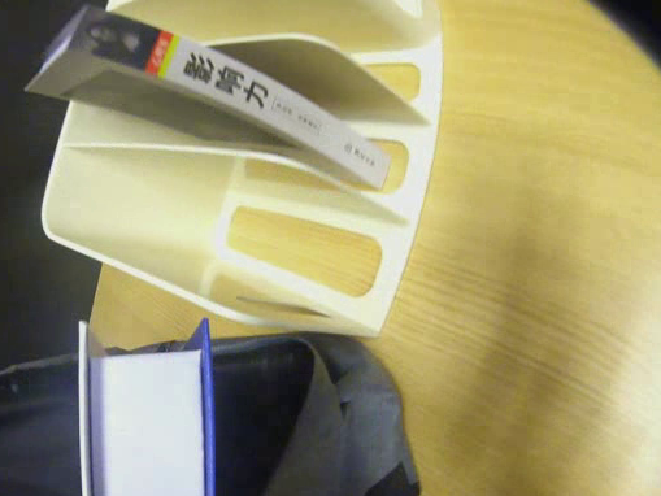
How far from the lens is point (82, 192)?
0.328 metres

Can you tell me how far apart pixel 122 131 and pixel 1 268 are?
34.6 centimetres

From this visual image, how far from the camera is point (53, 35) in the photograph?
1.553 ft

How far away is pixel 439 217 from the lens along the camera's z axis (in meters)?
0.326

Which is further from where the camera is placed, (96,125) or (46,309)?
(46,309)

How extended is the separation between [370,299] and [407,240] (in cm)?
6.1

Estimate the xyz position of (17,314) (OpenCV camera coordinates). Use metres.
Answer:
(-0.477, 0.103, 0.499)

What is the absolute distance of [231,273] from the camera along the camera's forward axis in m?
0.397

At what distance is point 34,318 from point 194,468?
2.022ft

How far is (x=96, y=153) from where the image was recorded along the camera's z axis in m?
0.333

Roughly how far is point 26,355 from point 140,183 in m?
0.435

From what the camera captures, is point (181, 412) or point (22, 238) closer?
point (181, 412)

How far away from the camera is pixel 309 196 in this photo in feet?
1.273

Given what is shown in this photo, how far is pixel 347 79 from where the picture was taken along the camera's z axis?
0.277 m

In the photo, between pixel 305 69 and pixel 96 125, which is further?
pixel 96 125

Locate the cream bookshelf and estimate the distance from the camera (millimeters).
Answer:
[262, 243], 409 millimeters

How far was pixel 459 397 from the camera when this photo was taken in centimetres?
28.3

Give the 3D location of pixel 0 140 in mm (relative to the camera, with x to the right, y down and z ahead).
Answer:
(-427, -207, 439)
